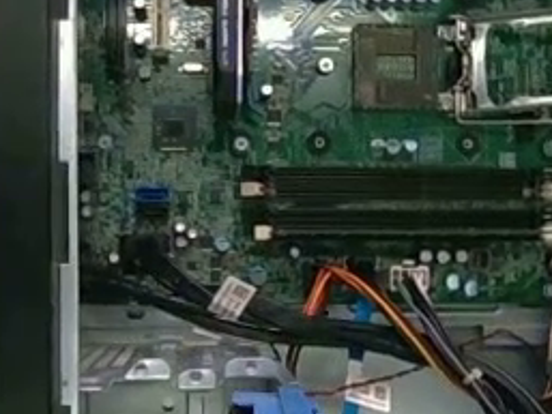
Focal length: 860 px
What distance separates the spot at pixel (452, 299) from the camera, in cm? 43.1
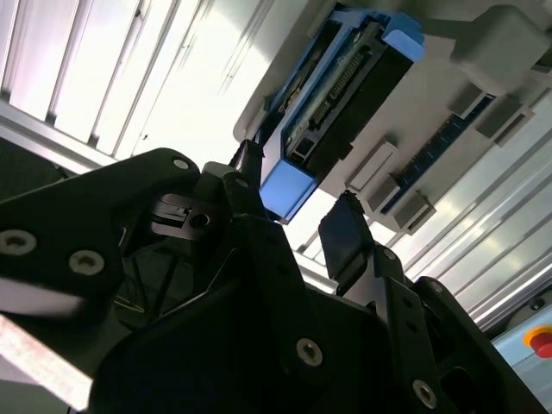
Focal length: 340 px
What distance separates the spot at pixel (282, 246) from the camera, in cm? 8.8
